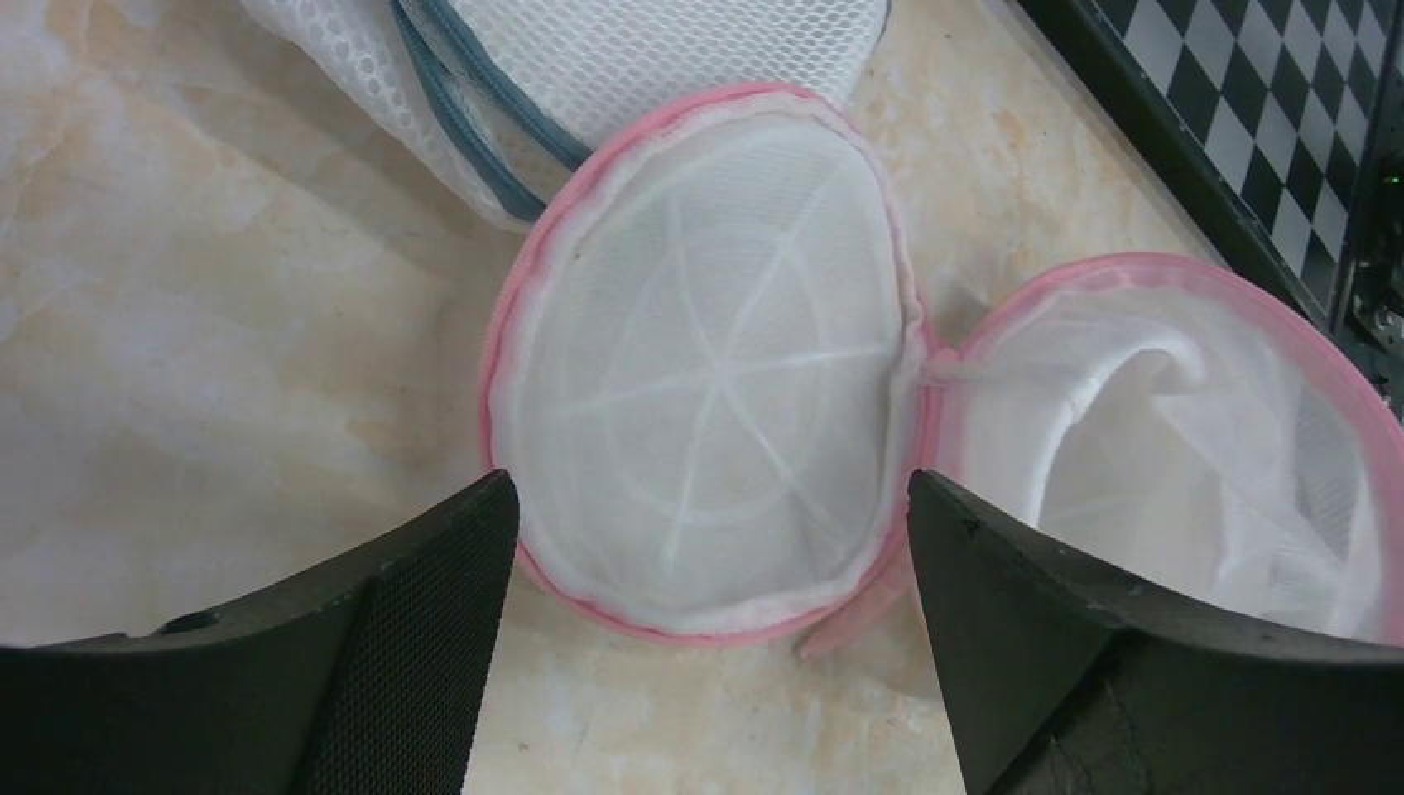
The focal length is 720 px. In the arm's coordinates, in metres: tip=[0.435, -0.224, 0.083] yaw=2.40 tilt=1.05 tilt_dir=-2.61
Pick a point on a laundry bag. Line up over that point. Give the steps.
Laundry bag: pixel (729, 388)
Spot straight below the gripper: (619, 486)
Gap right in the picture ≈ 0.037 m
Gap up in the picture ≈ 0.031 m
Picture right, in the arm's axes = (cos(yaw), sin(yaw)) = (cos(2.40), sin(2.40)) = (-0.737, 0.675)
Picture up, in the arm's axes = (-sin(yaw), cos(yaw)) = (-0.675, -0.737)
Move = gap right · picture right + gap up · picture up = 0.037 · (-0.737, 0.675) + 0.031 · (-0.675, -0.737) = (-0.048, 0.002) m
Target = tip + move = (0.435, -0.224) + (-0.048, 0.002) = (0.387, -0.222) m
Distance to move = √((-0.048)² + 0.002²) = 0.048 m
Lined up already (within 0.02 m)? 0.048 ≥ 0.02, so no
